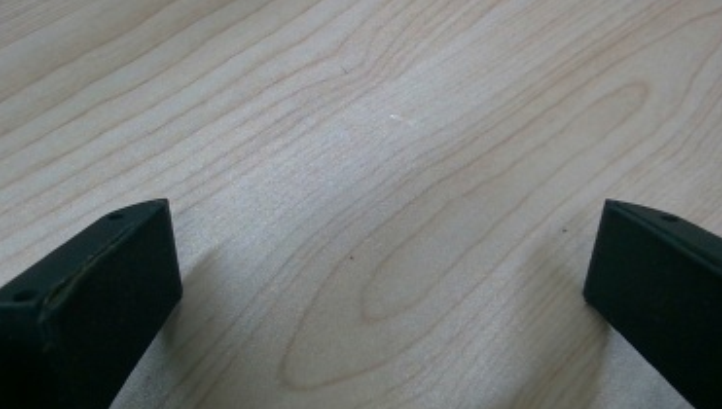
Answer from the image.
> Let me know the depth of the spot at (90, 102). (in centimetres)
11.1 centimetres
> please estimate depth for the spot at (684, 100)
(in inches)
4.6 inches
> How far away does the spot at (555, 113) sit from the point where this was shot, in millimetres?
114 millimetres
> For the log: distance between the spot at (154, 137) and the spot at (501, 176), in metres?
0.088 metres
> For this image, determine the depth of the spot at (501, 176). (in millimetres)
105 millimetres
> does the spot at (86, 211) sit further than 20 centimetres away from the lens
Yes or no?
no
